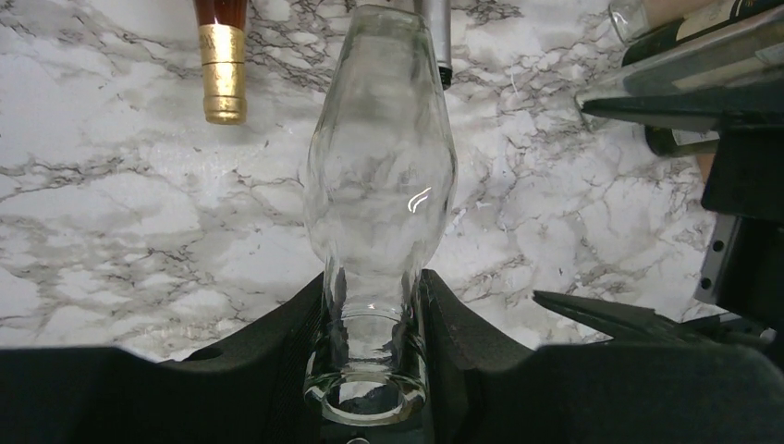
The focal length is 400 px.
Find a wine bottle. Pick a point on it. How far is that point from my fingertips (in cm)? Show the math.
Where the fingertips would meet: at (375, 277), depth ≈ 14.9 cm
Wine bottle: at (226, 48), depth ≈ 26.8 cm
Forward = object depth - fingertip depth = 26.8 - 14.9 = 11.9 cm
Right of the fingertips ≈ -10.7 cm
Down from the fingertips ≈ -13.9 cm
Total distance = sqrt(forward^2 + right^2 + down^2) = sqrt(11.9^2 + (-10.7)^2 + (-13.9)^2) = 21.2 cm
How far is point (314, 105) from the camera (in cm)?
35.8
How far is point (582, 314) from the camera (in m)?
0.18
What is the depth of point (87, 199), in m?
0.30
